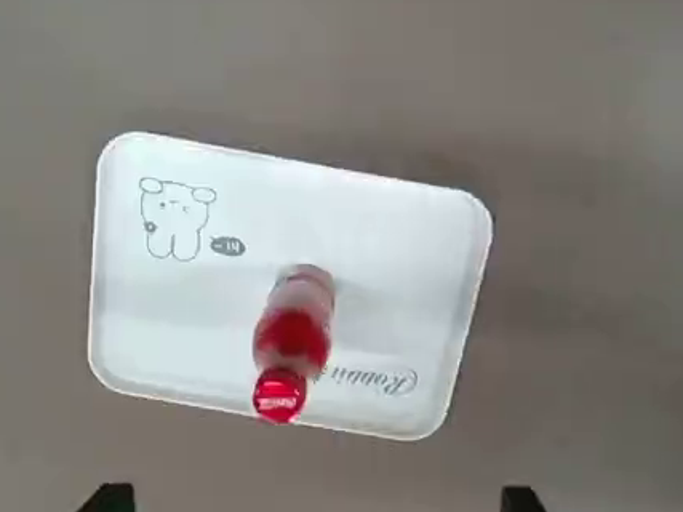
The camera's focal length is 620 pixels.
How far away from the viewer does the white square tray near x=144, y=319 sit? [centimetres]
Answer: 51.9 cm.
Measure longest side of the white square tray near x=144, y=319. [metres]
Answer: 0.314 m.
